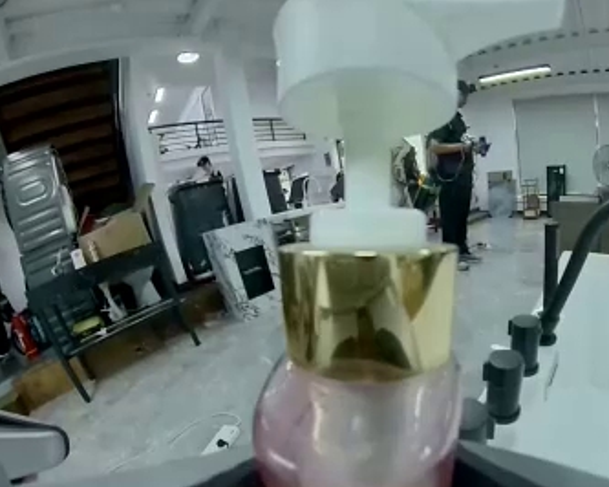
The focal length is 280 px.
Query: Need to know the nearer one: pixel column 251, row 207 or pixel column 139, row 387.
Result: Pixel column 139, row 387
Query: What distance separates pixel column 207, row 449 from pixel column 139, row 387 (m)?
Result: Roughly 1.13 m
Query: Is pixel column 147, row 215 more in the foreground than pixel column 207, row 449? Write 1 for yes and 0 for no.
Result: 0
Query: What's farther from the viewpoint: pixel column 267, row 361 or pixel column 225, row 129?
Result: Pixel column 225, row 129
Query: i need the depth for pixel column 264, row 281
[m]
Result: Roughly 2.54 m
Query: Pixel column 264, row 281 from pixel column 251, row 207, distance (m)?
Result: Roughly 0.82 m
